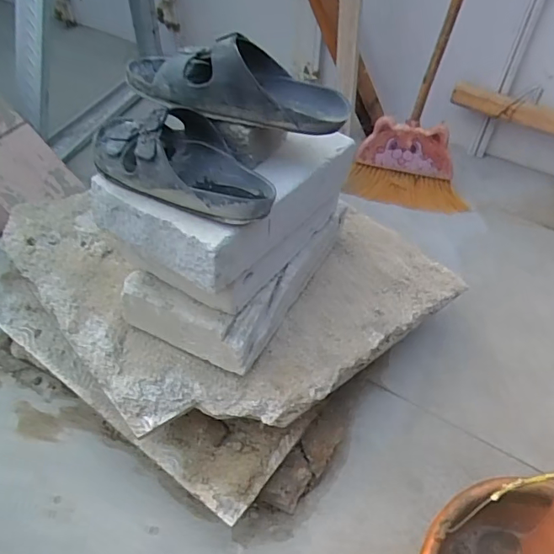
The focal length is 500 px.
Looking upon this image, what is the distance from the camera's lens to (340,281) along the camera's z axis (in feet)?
2.727

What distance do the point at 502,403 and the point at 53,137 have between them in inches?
48.14

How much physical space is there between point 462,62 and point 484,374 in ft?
2.431

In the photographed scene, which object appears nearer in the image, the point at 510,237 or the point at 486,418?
the point at 486,418

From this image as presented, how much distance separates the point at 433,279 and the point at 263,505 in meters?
0.457

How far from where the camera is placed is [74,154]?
128.2 centimetres

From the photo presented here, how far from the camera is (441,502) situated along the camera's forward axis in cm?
77.4

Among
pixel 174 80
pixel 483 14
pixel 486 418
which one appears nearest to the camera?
pixel 174 80

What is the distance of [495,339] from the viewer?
0.961 metres

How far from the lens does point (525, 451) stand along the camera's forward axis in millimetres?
857

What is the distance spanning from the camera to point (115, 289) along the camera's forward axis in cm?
79.1

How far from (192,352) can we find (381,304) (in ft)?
1.017

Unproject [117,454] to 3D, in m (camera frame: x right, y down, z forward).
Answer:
(-0.259, 0.287, 0.807)

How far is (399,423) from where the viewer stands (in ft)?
2.801

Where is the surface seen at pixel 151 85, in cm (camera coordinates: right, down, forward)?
(-13.9, -21.3, 56.0)

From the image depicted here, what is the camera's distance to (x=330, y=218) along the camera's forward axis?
0.803 m

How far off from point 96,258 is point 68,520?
15.78 inches

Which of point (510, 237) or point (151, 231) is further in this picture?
point (510, 237)

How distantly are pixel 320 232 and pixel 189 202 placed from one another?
0.986 ft

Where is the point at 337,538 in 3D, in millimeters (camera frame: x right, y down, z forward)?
(88, 384, 737)

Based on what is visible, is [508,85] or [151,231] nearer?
[151,231]

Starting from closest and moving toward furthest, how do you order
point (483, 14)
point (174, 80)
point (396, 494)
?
1. point (174, 80)
2. point (396, 494)
3. point (483, 14)

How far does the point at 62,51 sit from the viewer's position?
1291 millimetres
